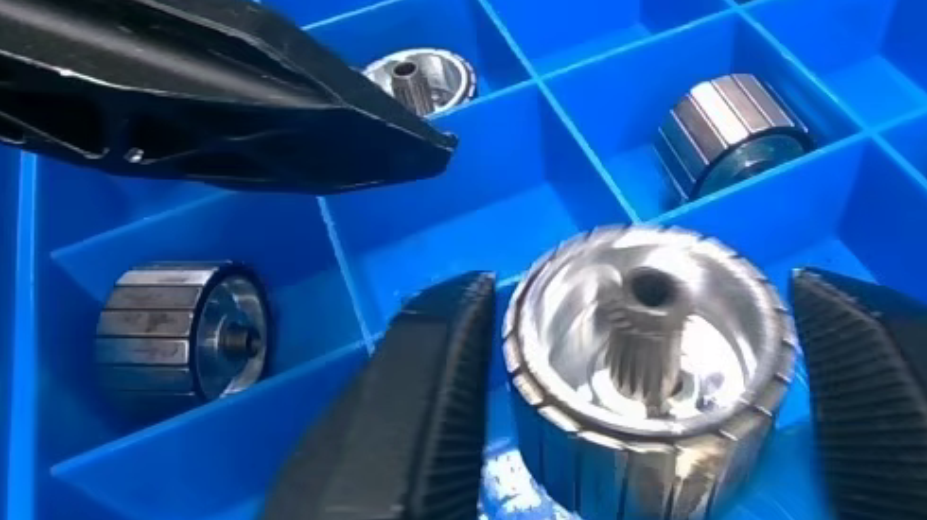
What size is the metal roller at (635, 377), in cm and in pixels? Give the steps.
Physical span ≈ 3.9 cm
Edges: (582, 515), (692, 233)
Span in pixels = √((692 − 582)² + (515 − 233)²) = 303 px
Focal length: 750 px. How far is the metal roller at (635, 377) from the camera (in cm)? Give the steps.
Depth = focal length × physical span / span in pixels = 750 × 3.9 / 303 = 9.7 cm
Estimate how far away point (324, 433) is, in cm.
6.8
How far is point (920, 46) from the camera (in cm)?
19.7
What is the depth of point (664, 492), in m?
0.088
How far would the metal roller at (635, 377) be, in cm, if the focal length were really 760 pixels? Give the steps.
Depth = focal length × physical span / span in pixels = 760 × 3.9 / 303 = 9.8 cm
